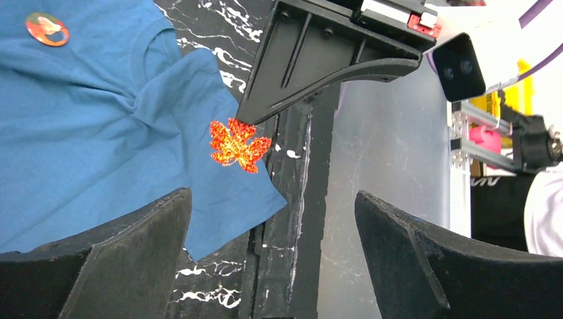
To push the garment at x=112, y=103 off the nearer of the photo's left and right edges, which side of it do I poke, right or left?
Answer: Right
From which side should air be blown at the garment at x=112, y=103 to move it toward the photo's middle, right or left?
Answer: Left
